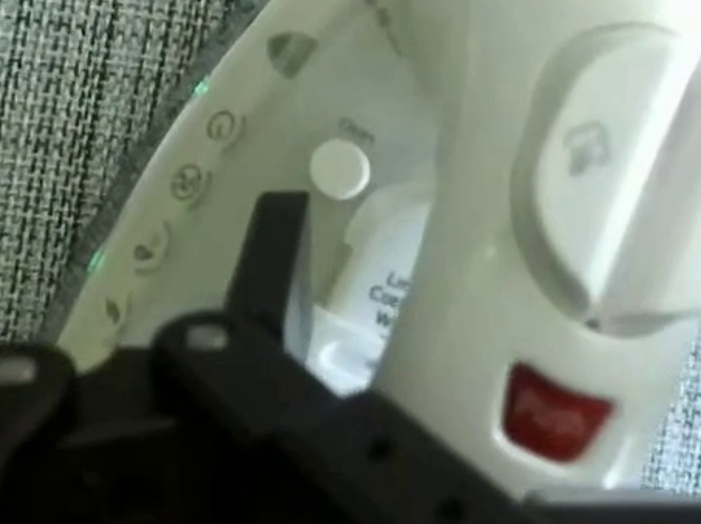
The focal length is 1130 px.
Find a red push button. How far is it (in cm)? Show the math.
Position in the image: (551, 416)
Opposite edges: (505, 399), (595, 437)
Size in pixels = sqrt((595 - 505)**2 + (437 - 399)**2) = 98 px
Physical size ~ 1.0 cm
Distance = focal length * physical size / size in pixels = 1130 * 1.0 / 98 = 11.5 cm
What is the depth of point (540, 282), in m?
0.122
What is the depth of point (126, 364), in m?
0.123
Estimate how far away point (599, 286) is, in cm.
11.9
